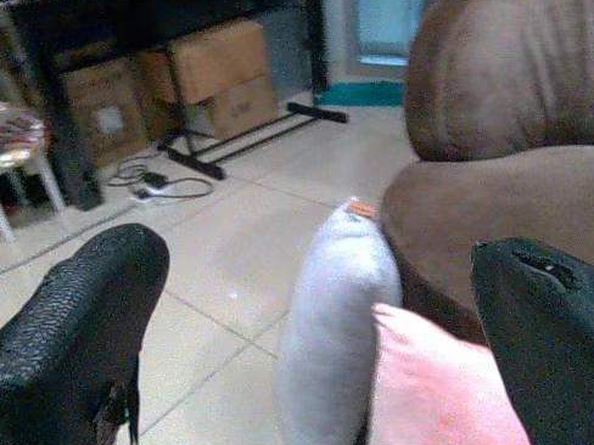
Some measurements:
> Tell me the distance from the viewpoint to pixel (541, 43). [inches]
Depth: 32.1 inches.
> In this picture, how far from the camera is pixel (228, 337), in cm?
Depth: 108.6 centimeters.
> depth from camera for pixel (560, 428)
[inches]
3.0 inches or so.
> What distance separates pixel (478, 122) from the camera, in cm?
Its depth is about 82.6 centimeters.
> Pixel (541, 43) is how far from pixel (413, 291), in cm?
roughly 47.5 centimeters
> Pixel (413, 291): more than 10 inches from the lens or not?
Yes
